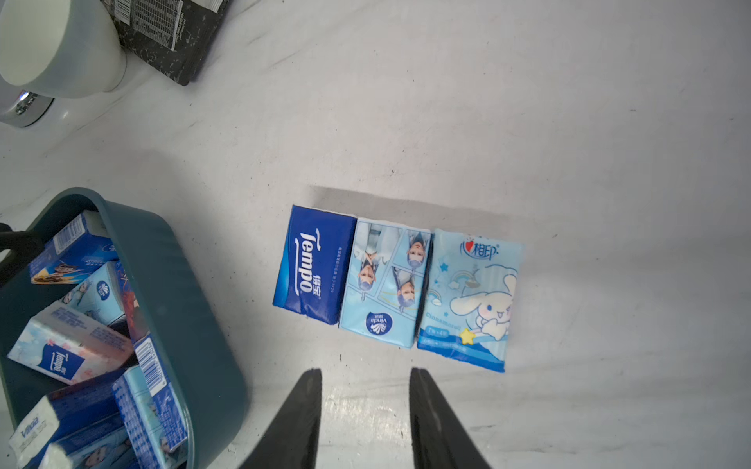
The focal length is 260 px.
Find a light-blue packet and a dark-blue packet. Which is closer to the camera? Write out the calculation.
Light-blue packet: at (475, 264), depth ≈ 15.8 cm
Dark-blue packet: at (311, 279), depth ≈ 18.6 cm
Depths: 15.8 < 18.6
Closer: light-blue packet
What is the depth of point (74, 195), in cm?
21.2
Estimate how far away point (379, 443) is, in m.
0.193
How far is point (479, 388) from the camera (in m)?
0.178
